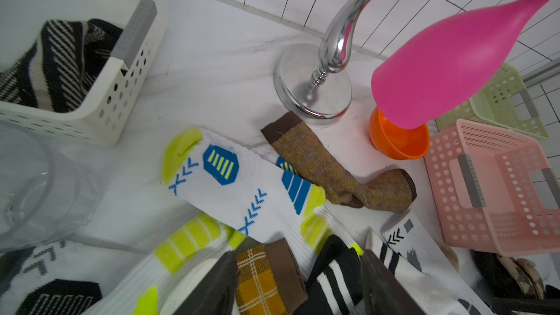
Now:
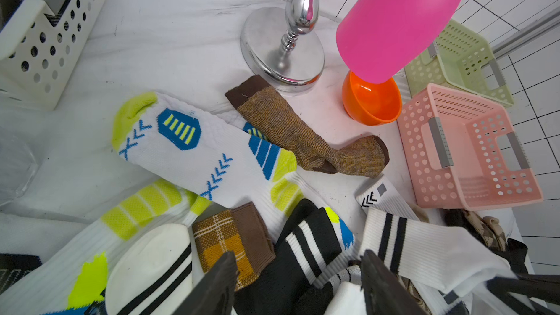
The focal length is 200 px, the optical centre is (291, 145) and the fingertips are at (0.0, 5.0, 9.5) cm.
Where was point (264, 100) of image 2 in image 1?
[297, 137]
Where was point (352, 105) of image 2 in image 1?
[379, 138]
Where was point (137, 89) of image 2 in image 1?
[183, 124]
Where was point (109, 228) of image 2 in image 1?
[160, 262]
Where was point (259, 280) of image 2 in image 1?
out of view
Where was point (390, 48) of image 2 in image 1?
[428, 103]
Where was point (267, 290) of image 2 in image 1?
out of view
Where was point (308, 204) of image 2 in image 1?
[338, 242]
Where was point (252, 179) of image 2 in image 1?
[284, 214]
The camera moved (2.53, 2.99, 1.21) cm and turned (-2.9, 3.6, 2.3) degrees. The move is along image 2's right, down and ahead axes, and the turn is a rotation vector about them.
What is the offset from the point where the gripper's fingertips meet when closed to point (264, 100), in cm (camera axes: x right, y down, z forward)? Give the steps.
Same point in image 1: (297, 137)
Lens distortion: small, but non-square pixels can throw off triangulation
Estimated depth ≈ 25.5 cm
Right of the camera ≈ -3.4 cm
Down from the camera ≈ -5.4 cm
Offset = (right, down, depth) - fingertips = (-3.4, -5.4, 25.5) - (0.0, 5.0, 9.5) = (-3.4, -10.4, 16.0) cm
Would the fingertips close on that exact spot? no
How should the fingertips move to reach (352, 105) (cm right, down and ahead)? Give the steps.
Same point in image 1: (379, 138)
Lens distortion: small, but non-square pixels can throw off triangulation
Estimated depth ≈ 31.6 cm
Right of the camera ≈ 9.7 cm
Down from the camera ≈ -6.0 cm
Offset = (right, down, depth) - fingertips = (9.7, -6.0, 31.6) - (0.0, 5.0, 9.5) = (9.7, -11.0, 22.1) cm
Would the fingertips close on that exact spot? no
